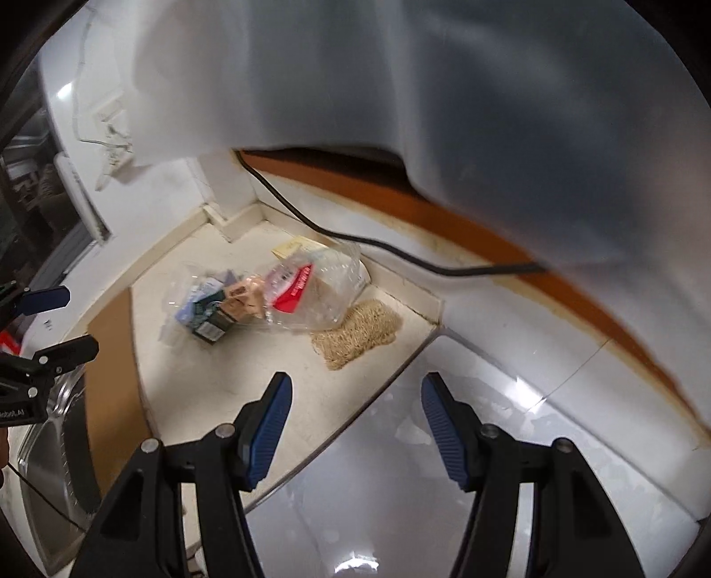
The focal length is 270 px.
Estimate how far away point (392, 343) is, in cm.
28.9
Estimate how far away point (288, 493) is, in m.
0.202
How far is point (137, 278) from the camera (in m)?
0.466
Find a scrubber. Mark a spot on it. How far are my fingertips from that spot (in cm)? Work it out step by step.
Where the fingertips would meet: at (358, 379), depth ≈ 12.9 cm
Scrubber: at (356, 327), depth ≈ 25.5 cm
Ahead = object depth - fingertip depth = 25.5 - 12.9 = 12.6 cm
Right of the fingertips ≈ -0.2 cm
Down from the fingertips ≈ -1.5 cm
Straight-line distance = sqrt(ahead^2 + right^2 + down^2) = sqrt(12.6^2 + (-0.2)^2 + (-1.5)^2) = 12.7 cm
